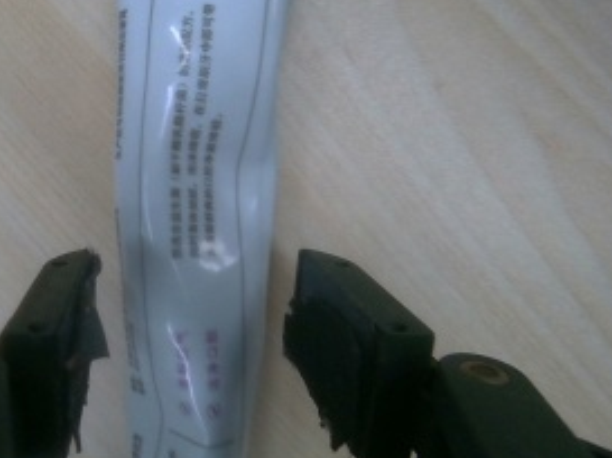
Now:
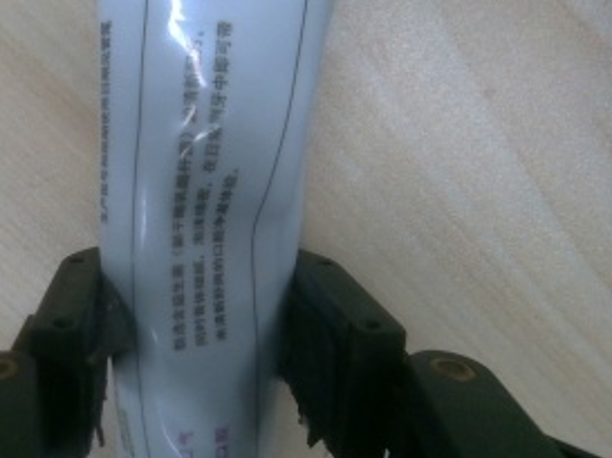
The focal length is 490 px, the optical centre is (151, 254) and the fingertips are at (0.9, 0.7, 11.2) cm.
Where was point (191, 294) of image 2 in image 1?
[186, 214]
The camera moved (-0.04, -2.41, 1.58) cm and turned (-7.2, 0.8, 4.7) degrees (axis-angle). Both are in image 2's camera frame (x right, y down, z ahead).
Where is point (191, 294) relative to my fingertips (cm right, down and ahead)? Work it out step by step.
In image 1: (186, 214)
Lens distortion: small
With the camera's turn undone = (186, 214) rotated by (7.2, -0.8, -4.7) degrees = (174, 149)
Shift in y = 149 - 294 = -145 px
Pixels from centre = 149 - 254 = -105 px
Depth = (focal length · move down - pixels from centre · move ahead) / shift = (490 · (-2.41) - (-105) · 1.58) / (-145) = (-1180.9 - (-165.9)) / (-145) = -1015 / (-145) = 7.0 cm
Right of the camera = (x - centre x) · depth / focal length = (191 - 151) · 7.0 / 490 = 0.6 cm
Down from the camera = (y - centre y) · depth / focal length = (294 - 254) · 7.0 / 490 = 0.6 cm
From the fingertips = (right, down, depth) - fingertips = (0.6, 0.6, 7.0) - (0.9, 0.7, 11.2) = (-0.3, -0.1, -4.2) cm
Between the fingers? maybe
